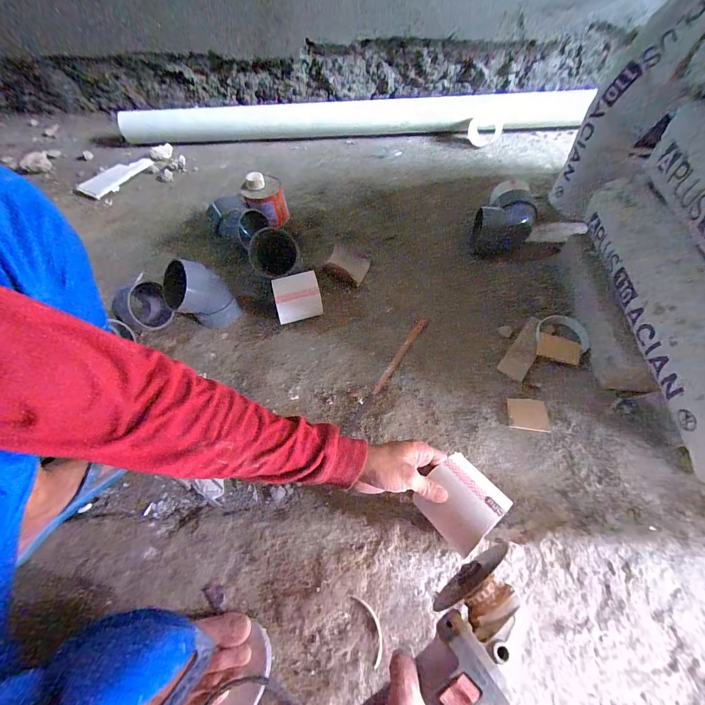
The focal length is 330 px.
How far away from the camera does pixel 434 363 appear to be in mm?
629

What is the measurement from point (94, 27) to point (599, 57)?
1.850 meters

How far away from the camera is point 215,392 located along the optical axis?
34.9cm

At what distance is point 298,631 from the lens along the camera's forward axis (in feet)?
1.291

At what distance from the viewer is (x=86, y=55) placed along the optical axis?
1.300 metres

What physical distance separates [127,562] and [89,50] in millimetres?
1820

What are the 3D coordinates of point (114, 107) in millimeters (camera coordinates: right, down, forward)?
(-980, -1010, 1363)

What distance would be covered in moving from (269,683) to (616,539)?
46.2 cm

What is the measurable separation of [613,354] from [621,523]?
0.266m

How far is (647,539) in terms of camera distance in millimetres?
441

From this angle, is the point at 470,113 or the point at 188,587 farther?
the point at 470,113

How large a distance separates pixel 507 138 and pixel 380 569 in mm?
1303

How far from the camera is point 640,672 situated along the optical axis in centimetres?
36.5

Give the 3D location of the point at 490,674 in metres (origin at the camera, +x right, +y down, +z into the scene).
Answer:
(0.113, 0.264, 0.271)

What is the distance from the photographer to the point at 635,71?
65.0cm

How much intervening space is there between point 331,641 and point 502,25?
64.54 inches

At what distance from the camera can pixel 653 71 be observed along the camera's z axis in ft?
2.055

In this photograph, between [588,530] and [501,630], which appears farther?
[588,530]

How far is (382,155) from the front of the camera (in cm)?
108.1

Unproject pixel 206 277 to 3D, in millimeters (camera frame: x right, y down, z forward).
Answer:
(-289, -148, 655)

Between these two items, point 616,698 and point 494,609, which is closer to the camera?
point 494,609

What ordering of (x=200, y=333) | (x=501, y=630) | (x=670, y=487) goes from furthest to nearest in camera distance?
1. (x=200, y=333)
2. (x=670, y=487)
3. (x=501, y=630)

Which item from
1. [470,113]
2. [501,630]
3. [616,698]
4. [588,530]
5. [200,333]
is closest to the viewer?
[501,630]
